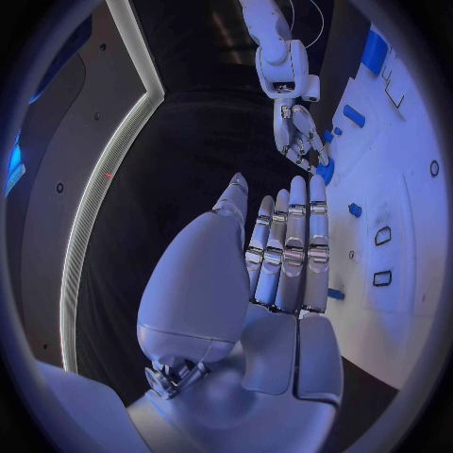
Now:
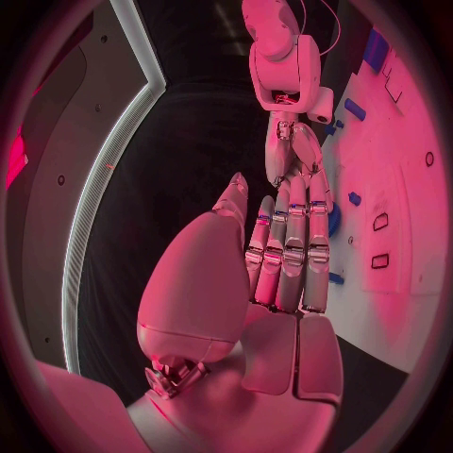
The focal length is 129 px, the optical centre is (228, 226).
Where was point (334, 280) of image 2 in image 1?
[334, 296]
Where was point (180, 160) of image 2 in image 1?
[178, 170]
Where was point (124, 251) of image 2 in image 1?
[122, 261]
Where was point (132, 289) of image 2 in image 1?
[130, 299]
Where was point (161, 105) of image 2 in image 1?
[160, 114]
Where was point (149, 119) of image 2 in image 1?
[148, 128]
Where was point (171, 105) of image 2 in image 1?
[169, 114]
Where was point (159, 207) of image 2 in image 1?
[156, 217]
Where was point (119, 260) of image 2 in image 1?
[117, 270]
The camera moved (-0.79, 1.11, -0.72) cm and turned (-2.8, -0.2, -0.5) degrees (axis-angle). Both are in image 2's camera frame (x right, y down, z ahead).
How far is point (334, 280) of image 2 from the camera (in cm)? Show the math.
Same point in image 1: (334, 296)
Lens distortion: too large to triangulate
Depth ≈ 14.3 cm
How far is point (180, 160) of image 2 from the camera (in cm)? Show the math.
Same point in image 1: (178, 170)
Lens distortion: too large to triangulate
Depth ≈ 74.6 cm
